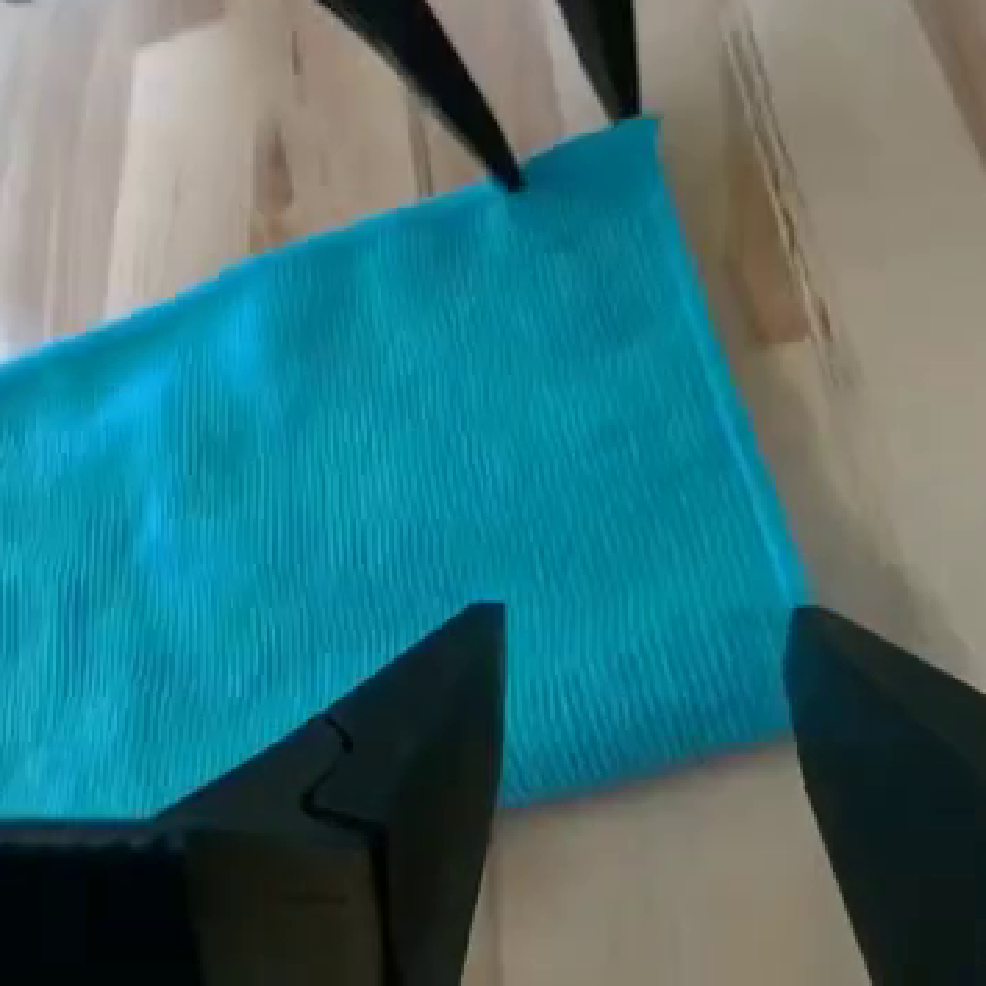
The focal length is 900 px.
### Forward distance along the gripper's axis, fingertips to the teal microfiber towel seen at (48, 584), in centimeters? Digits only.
8.6

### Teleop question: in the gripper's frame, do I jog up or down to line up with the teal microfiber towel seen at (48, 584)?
down

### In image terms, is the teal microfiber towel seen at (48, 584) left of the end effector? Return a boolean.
true

